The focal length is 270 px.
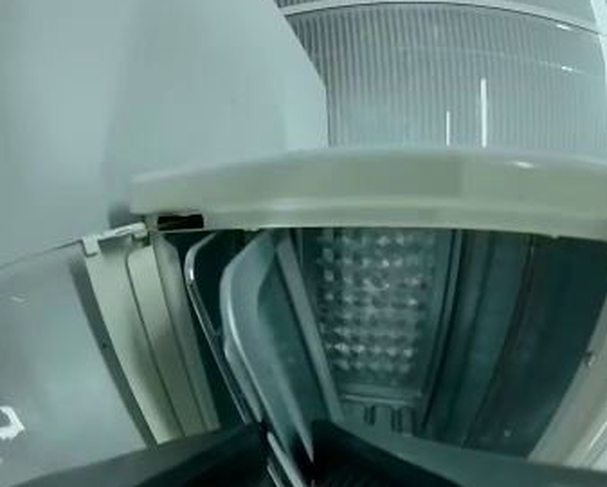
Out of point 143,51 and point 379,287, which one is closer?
point 143,51

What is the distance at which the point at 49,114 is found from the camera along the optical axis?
8.8cm

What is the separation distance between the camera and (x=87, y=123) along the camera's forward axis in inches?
4.29

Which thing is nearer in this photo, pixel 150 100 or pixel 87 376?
pixel 87 376

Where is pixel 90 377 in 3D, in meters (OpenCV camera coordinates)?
(-0.108, 0.066, 0.103)

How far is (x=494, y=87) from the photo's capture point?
0.697 metres

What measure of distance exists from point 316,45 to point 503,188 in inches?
37.39

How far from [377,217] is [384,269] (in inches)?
10.45

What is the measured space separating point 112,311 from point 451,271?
0.335m

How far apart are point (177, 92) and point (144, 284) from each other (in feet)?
0.469

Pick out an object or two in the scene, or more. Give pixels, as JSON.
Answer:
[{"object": "rack", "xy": [199, 309]}, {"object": "grey baking tray", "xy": [260, 330]}]

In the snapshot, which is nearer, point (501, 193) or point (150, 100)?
point (501, 193)

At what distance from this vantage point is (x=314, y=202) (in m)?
0.096

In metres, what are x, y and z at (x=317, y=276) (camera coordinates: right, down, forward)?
(0.020, 0.045, 0.366)

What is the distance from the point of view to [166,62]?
162 millimetres

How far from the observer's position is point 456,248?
0.297 metres

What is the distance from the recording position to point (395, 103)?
785mm

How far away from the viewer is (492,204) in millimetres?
82
